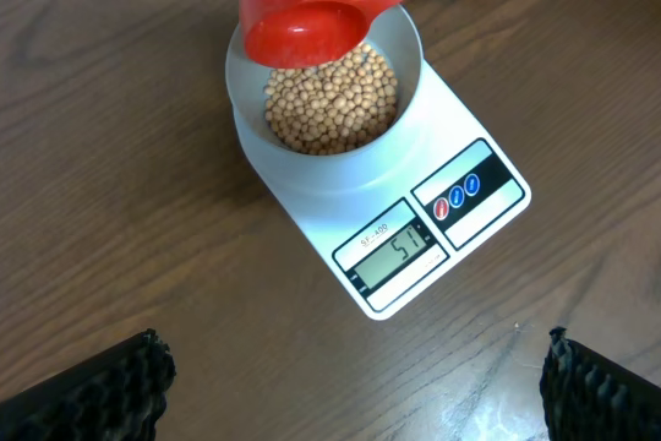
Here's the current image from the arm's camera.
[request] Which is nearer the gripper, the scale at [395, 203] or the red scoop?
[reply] the red scoop
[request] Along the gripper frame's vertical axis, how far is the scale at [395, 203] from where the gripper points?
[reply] 4.3 cm down
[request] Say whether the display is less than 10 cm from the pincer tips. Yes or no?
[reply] no
